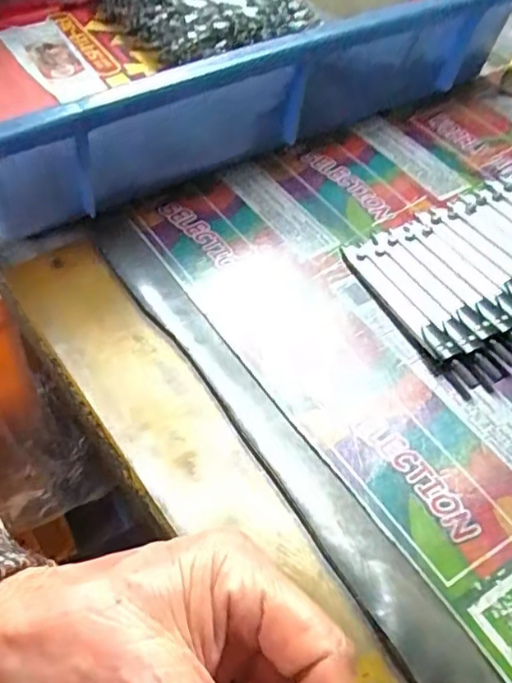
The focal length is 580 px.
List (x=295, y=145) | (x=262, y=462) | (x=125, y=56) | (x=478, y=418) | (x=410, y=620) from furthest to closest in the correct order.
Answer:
(x=125, y=56) > (x=295, y=145) > (x=478, y=418) > (x=262, y=462) > (x=410, y=620)

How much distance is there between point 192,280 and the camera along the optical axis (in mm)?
338

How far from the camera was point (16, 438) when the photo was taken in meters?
0.569

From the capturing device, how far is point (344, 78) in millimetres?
397

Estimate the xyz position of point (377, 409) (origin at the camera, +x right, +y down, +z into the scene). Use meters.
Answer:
(0.059, 0.035, 0.295)

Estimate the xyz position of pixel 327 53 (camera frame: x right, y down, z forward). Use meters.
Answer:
(0.040, -0.168, 0.369)

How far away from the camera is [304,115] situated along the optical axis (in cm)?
40.1

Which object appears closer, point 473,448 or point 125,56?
point 473,448

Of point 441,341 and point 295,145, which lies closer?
point 441,341

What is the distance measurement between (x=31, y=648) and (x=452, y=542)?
0.184 m

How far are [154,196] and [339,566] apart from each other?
250mm

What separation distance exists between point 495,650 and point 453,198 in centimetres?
28.1

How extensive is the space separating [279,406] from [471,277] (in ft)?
0.477

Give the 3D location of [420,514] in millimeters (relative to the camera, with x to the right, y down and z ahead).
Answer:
(72, 78, 261)

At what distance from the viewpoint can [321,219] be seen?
38.4 centimetres

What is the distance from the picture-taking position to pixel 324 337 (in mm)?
323

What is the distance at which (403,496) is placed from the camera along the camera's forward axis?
26.5 cm

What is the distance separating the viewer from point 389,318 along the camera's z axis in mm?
337

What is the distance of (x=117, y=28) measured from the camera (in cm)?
49.4

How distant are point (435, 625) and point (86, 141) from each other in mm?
280

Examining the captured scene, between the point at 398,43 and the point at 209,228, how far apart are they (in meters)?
0.172

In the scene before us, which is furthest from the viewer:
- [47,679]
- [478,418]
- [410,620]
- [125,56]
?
[125,56]
